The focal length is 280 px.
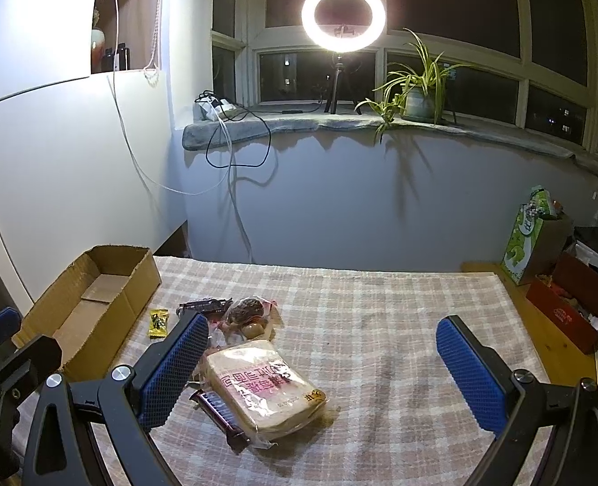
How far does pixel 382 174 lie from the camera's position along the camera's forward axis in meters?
0.74

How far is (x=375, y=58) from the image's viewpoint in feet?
3.86

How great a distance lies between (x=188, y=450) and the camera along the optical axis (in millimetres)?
199

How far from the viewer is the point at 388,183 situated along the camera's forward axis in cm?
74.9

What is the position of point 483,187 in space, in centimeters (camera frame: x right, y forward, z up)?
(55.2, 68.8, 16.8)

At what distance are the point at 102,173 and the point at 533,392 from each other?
2.426 feet

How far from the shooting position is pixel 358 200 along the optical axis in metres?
0.79

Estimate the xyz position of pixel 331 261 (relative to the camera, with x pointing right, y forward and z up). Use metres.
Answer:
(0.108, 0.907, -0.060)

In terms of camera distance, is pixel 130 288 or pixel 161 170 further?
pixel 161 170

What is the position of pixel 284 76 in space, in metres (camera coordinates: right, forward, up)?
(-0.096, 1.331, 0.916)

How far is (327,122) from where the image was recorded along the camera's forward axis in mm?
690

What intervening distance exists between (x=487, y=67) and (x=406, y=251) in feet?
4.03

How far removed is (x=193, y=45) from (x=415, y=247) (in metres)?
1.05

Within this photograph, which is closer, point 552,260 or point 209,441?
point 209,441

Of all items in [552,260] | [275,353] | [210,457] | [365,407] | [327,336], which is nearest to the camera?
[210,457]

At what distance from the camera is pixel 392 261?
87.1 cm

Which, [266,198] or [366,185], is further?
[266,198]

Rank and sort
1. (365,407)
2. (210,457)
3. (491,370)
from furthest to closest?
1. (365,407)
2. (210,457)
3. (491,370)

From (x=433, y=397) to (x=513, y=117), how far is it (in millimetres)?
1708

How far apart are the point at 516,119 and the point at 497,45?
18.59 inches

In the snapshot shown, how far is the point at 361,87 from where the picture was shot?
1278 millimetres

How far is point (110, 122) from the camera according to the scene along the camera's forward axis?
505mm

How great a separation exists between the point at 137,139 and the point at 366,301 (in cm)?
69.4
